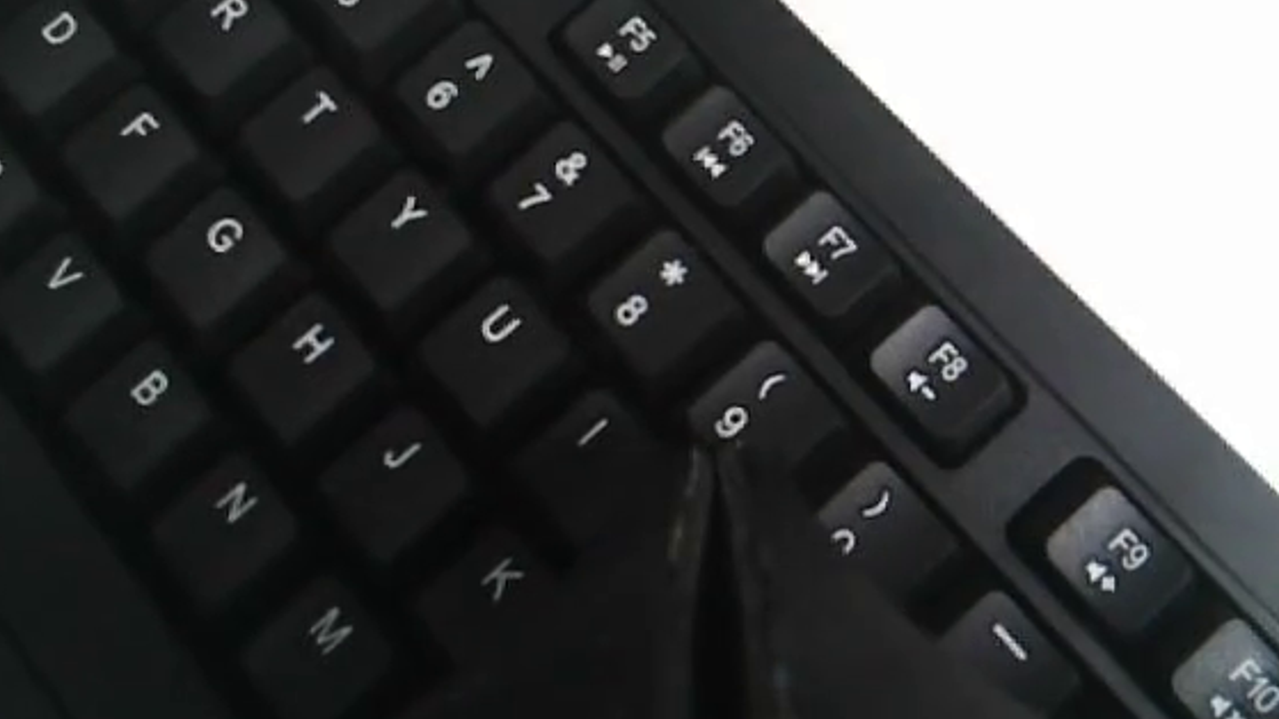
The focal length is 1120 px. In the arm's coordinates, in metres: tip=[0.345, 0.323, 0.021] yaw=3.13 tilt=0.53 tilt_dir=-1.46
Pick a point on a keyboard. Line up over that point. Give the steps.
Keyboard: at (412, 182)
Going straight down, the gripper lands at: (716, 580)
Gap right in the picture ≈ -0.040 m
Gap up in the picture ≈ 0.049 m
Picture right, in the arm's axes = (cos(yaw), sin(yaw)) = (cos(3.13), sin(3.13)) = (-1.000, 0.012)
Picture up, in the arm's axes = (-sin(yaw), cos(yaw)) = (-0.012, -1.000)
Move = gap right × picture right + gap up × picture up = -0.040 × (-1.000, 0.012) + 0.049 × (-0.012, -1.000) = (0.039, -0.049) m
Target = tip + move = (0.345, 0.323) + (0.039, -0.049) = (0.384, 0.274) m
Distance to move = √(0.039² + (-0.049)²) = 0.063 m
Already lined up (within 0.02 m)? 0.063 ≥ 0.02, so no
